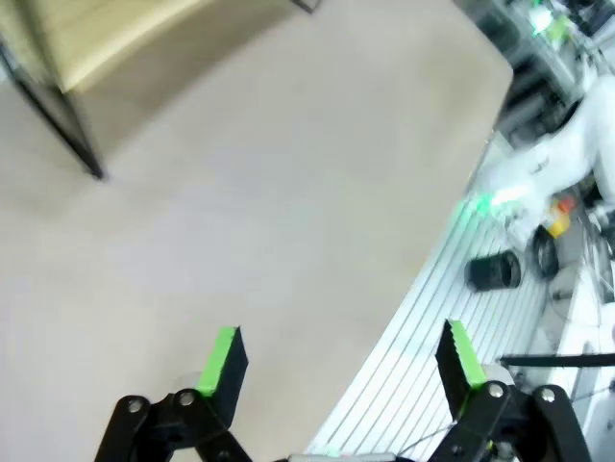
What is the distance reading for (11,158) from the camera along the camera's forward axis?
28.9cm

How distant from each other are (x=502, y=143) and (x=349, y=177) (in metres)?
0.61

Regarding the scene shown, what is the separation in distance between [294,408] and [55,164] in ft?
1.28

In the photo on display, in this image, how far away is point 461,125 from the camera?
557 mm

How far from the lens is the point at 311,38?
1.522 ft

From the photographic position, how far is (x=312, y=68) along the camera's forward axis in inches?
17.95

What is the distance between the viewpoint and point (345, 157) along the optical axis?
45.1cm

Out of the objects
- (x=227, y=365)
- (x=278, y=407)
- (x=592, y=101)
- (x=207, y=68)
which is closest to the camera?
(x=227, y=365)

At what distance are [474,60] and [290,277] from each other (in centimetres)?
61.1

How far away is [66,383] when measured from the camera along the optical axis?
27.9 centimetres

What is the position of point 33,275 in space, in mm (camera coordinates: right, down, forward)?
(-290, 42, 286)

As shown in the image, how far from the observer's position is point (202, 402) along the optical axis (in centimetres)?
9.5

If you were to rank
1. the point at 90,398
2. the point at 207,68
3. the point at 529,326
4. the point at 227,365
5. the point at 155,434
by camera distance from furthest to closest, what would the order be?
the point at 529,326 > the point at 207,68 > the point at 90,398 > the point at 227,365 > the point at 155,434

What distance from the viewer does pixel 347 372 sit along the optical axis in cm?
40.1

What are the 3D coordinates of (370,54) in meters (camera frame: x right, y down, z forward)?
(0.102, -0.292, 0.503)

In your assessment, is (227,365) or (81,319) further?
(81,319)

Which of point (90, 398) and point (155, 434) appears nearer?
point (155, 434)

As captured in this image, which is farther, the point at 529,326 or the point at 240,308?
the point at 529,326

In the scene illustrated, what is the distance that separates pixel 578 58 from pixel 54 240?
2256mm

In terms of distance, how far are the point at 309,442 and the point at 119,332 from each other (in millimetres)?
250

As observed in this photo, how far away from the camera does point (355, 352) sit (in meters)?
0.41

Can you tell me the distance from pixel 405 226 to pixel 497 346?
462mm

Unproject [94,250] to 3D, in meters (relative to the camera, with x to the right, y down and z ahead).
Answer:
(-0.223, 0.015, 0.319)
